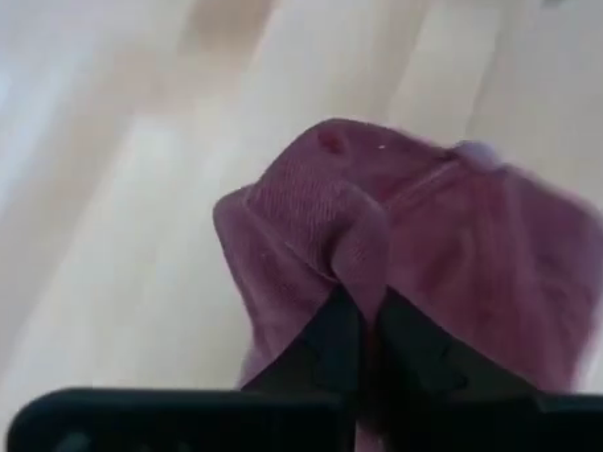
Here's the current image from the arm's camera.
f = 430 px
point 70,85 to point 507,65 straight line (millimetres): 258
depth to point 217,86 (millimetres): 251
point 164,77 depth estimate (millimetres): 252
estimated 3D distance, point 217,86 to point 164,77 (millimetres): 32
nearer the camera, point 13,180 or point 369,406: point 369,406
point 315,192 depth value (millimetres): 116
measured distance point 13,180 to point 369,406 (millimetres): 240
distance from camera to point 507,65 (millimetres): 255
